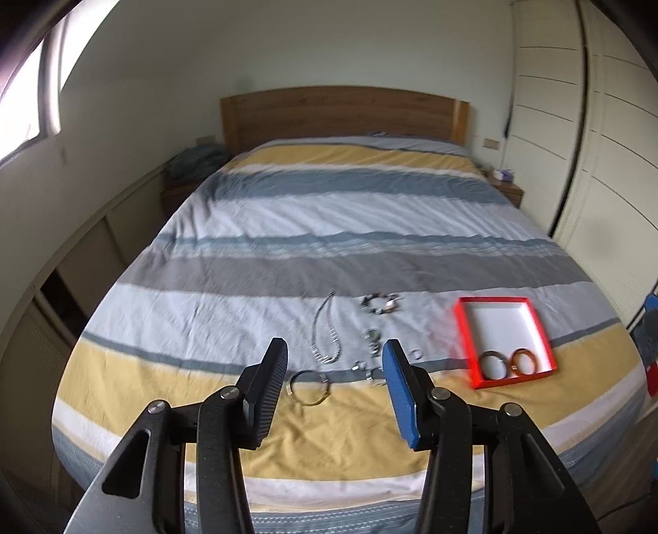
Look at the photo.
What's the difference between how far point (x=435, y=123) is and how far point (x=138, y=283) is from the camera (m)? Round it.
=> Seen from the camera, point (x=435, y=123) lies further off than point (x=138, y=283) by about 0.99 m.
please estimate depth for point (x=335, y=228)
In m, please. Round it.
=> Point (x=335, y=228) appears at a camera distance of 0.79 m.
what depth is point (x=297, y=355) at
In m, please. Round it.
=> Along the camera's viewing axis, point (x=297, y=355) is 0.45 m out.
Need to know the nearer one: point (x=199, y=143) or point (x=345, y=449).
=> From the camera's viewpoint, the closer of point (x=199, y=143) and point (x=345, y=449) is point (x=345, y=449).
How far is point (x=441, y=215) from where the picture was taken (m)? Round it.
=> Point (x=441, y=215) appears at a camera distance of 0.88 m.
